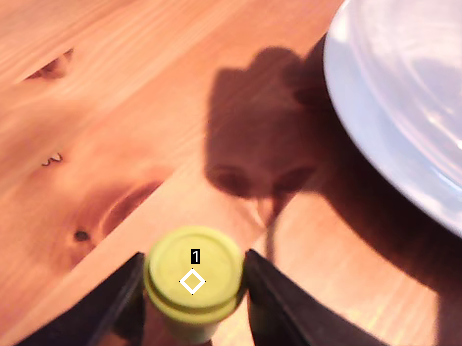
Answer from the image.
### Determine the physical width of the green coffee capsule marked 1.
It measures about 1.1 inches.

